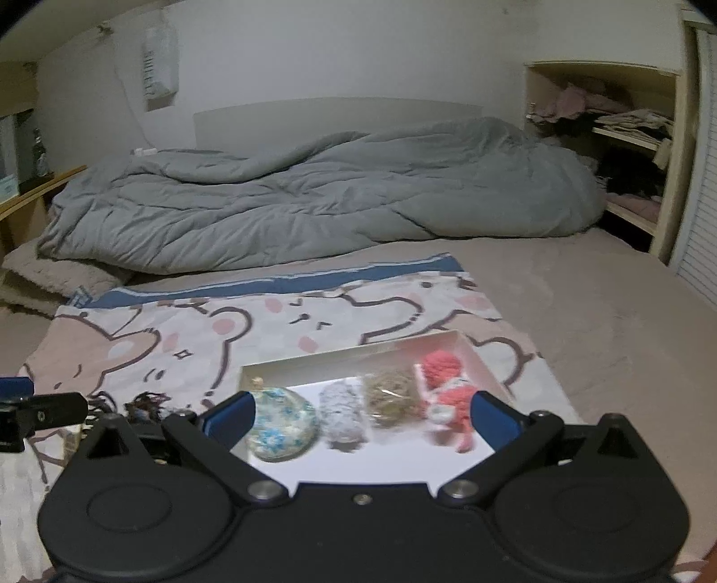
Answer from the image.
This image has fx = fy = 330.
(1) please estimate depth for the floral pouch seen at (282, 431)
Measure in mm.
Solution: 361 millimetres
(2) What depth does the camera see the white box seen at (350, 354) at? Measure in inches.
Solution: 18.0 inches
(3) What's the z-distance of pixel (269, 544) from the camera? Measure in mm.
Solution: 39 millimetres
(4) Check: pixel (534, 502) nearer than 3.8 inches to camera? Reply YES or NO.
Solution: YES
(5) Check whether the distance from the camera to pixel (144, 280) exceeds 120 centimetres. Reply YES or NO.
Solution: NO
